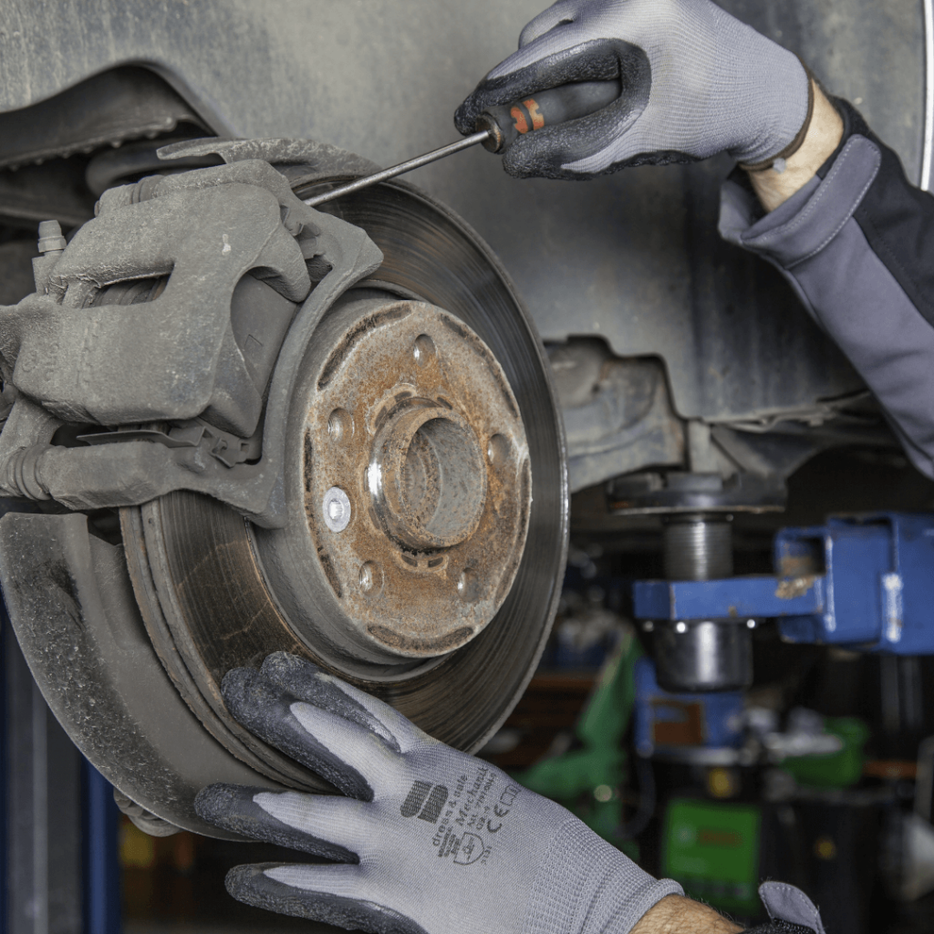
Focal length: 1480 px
[INFO] the jacket cuff at (805, 204) to the screwdriver shaft at (398, 169) straight line (centimetres): 27
